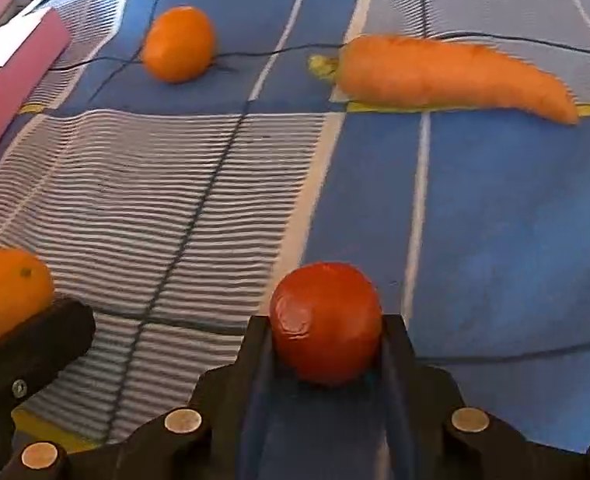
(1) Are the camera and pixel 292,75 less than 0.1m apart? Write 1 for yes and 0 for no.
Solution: 0
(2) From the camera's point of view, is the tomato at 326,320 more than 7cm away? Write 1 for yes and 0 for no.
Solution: 1
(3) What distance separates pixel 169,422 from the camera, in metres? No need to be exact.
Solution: 0.08m from the camera.
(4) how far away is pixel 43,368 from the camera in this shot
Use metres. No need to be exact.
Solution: Its depth is about 0.11m.
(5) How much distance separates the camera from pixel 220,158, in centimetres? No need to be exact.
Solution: Around 19cm.
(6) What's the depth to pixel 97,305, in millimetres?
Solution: 154mm from the camera.
